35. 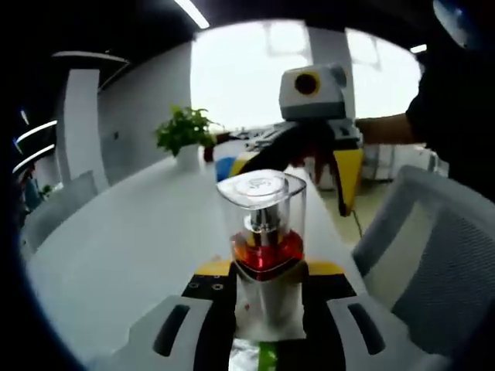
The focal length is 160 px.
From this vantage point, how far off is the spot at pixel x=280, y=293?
8.7 centimeters.

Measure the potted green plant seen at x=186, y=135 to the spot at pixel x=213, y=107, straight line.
147.0 centimeters.

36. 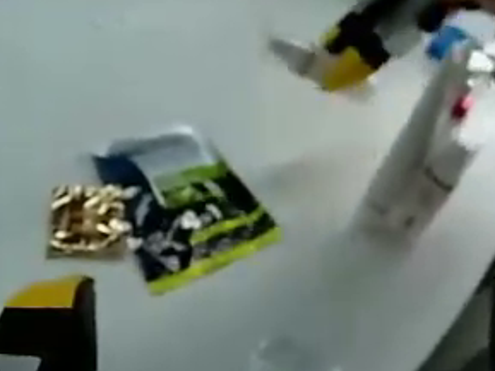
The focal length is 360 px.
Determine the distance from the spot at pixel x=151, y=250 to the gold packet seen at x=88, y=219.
5.8 centimeters.

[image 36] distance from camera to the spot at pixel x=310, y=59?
29.1 centimeters.

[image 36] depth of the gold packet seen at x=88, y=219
27.2 centimeters.

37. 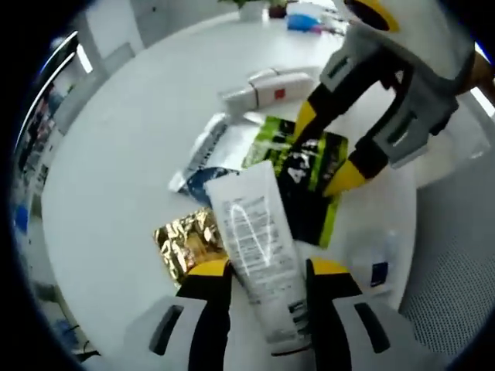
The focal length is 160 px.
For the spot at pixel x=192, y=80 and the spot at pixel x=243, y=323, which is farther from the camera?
The spot at pixel x=192, y=80.

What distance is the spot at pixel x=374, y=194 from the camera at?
14.2 centimeters.

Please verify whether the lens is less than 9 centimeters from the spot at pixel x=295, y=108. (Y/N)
N.

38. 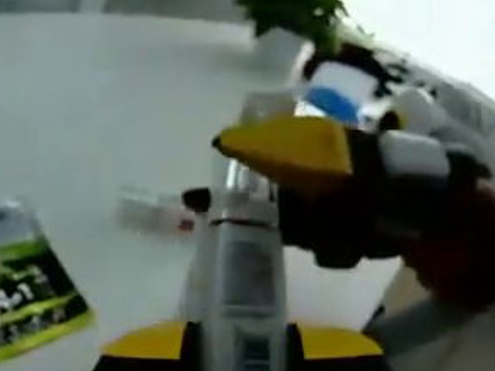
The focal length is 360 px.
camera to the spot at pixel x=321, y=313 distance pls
31.9 centimeters.

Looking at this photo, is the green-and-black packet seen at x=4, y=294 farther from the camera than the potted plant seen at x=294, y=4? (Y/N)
N.

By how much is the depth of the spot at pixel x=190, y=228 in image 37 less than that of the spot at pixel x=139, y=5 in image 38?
274.0 centimeters.

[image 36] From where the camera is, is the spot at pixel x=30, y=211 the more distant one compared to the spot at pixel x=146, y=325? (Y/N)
Y.

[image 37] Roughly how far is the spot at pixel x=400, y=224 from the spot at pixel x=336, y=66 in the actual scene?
16.4 centimeters.

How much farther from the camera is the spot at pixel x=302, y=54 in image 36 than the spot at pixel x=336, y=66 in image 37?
19.9 centimeters.

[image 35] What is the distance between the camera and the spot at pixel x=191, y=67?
165.6 centimeters.

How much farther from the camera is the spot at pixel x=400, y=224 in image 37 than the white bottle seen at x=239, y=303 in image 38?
2.1 centimeters.

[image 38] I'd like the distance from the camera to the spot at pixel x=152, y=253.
31.6 centimeters.

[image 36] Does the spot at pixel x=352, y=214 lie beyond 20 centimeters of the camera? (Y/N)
Y.

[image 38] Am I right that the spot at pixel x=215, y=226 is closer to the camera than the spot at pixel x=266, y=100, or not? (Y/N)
Y.

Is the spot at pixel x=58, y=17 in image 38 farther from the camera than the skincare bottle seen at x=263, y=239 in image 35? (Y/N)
Y.

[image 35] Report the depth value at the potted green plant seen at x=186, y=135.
74.0 centimeters.

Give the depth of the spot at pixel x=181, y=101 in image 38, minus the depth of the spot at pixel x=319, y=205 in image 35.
25.2 centimeters.

